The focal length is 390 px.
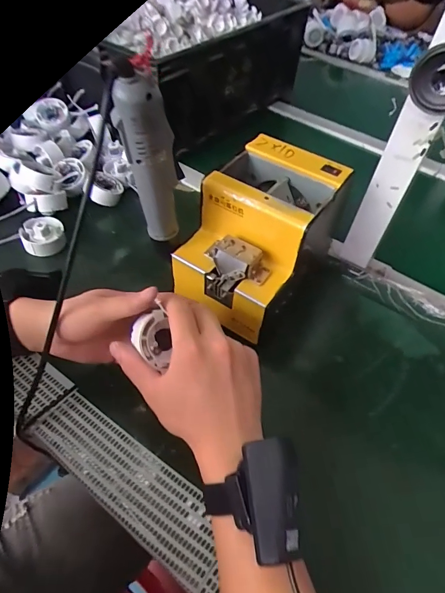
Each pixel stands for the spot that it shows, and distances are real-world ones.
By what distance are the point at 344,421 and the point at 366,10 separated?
126.8 centimetres

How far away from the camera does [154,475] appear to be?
13.91 inches

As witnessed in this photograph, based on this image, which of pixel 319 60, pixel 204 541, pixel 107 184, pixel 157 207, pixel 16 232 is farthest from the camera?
pixel 319 60

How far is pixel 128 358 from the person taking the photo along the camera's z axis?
0.33 metres

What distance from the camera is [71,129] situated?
66.6 centimetres

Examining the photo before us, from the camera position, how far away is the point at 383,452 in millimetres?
393

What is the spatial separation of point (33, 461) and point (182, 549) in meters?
0.60

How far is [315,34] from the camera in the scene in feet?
3.67

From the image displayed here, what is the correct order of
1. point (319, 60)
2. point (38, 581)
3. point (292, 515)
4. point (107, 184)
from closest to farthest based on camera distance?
point (292, 515)
point (38, 581)
point (107, 184)
point (319, 60)

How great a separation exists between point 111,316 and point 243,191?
183 millimetres

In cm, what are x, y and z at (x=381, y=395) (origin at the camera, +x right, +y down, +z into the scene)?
(17.5, 10.8, 43.0)

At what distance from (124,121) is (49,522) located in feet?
1.52

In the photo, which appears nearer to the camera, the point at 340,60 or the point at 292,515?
the point at 292,515

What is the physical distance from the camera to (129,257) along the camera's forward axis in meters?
0.55

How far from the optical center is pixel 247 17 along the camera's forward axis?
2.851 feet

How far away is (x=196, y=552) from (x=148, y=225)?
299mm

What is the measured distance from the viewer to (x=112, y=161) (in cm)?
63.3

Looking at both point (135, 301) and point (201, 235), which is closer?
point (135, 301)

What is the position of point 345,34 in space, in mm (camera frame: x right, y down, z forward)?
(328, -700, 1043)

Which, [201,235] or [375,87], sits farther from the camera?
[375,87]

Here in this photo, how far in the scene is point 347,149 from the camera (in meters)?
0.81

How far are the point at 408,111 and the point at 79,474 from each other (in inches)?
18.11

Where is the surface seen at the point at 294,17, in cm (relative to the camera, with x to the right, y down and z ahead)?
(14.2, -55.3, 77.3)
